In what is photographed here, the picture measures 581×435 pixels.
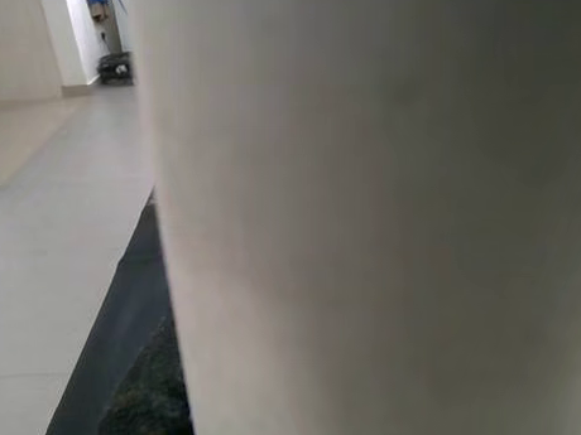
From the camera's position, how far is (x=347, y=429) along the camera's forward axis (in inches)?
2.22

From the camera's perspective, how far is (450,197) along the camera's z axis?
0.04 meters

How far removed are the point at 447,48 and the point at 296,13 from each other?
0.01 meters

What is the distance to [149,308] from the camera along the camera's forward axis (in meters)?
0.36

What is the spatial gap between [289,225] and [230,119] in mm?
11

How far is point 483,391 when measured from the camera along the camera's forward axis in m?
0.05

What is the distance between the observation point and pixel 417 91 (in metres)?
0.04

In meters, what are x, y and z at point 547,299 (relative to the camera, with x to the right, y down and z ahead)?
(0.023, 0.007, 0.045)

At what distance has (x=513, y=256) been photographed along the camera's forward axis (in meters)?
0.04

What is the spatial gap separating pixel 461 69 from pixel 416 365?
2.9cm

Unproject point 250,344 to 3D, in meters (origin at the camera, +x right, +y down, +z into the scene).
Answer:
(-0.004, 0.014, 0.055)

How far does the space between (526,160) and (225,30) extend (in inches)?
1.04

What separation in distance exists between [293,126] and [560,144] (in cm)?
2.1

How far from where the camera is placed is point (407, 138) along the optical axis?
0.135 feet

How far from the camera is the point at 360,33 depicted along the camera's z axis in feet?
0.13

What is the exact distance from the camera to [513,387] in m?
0.05

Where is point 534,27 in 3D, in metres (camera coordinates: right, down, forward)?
(0.018, -0.014, 0.037)

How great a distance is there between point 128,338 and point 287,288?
0.32m
